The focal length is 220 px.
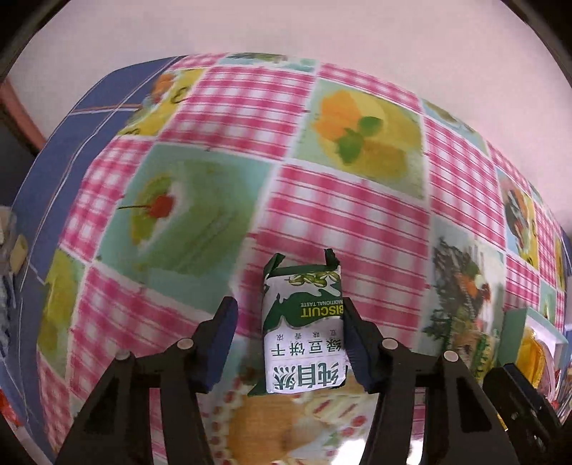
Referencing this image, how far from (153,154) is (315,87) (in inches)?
7.19

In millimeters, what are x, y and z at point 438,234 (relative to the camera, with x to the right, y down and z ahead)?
(129, -10, 153)

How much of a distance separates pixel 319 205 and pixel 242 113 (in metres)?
0.117

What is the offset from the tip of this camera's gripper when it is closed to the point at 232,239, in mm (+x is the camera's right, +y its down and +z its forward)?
(-35, -39, 14)

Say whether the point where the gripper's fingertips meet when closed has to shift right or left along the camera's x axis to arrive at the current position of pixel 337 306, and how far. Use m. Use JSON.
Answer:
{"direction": "right", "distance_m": 0.026}

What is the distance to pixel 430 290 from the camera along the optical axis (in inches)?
5.50

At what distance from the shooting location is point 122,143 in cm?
17.0

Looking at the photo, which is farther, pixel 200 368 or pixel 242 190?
pixel 242 190

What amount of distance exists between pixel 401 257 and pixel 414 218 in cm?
3.7

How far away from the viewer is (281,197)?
0.509 feet

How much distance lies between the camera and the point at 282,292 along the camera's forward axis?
103 mm

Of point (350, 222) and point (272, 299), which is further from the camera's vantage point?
point (350, 222)

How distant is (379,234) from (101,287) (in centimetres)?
21.9

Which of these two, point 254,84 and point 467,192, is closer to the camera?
point 467,192

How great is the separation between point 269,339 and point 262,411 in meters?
0.064

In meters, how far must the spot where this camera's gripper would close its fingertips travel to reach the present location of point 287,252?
0.033

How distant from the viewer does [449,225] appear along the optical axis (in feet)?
0.511

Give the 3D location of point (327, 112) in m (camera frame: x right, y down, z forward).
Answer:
(0.041, -0.130, 0.183)

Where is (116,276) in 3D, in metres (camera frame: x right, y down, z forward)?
(-0.128, 0.023, 0.130)

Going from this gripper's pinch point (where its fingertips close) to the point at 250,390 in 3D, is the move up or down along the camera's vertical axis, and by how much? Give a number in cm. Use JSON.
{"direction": "down", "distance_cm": 5.5}

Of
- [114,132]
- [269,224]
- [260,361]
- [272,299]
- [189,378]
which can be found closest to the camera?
[189,378]

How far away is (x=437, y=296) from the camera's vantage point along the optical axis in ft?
0.454

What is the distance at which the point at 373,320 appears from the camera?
132mm

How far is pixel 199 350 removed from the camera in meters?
0.074

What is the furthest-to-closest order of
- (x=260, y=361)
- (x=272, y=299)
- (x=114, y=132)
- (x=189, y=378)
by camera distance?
(x=114, y=132) > (x=260, y=361) > (x=272, y=299) > (x=189, y=378)

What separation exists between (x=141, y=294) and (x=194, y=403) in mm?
107

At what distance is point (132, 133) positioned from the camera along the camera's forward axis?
175 millimetres
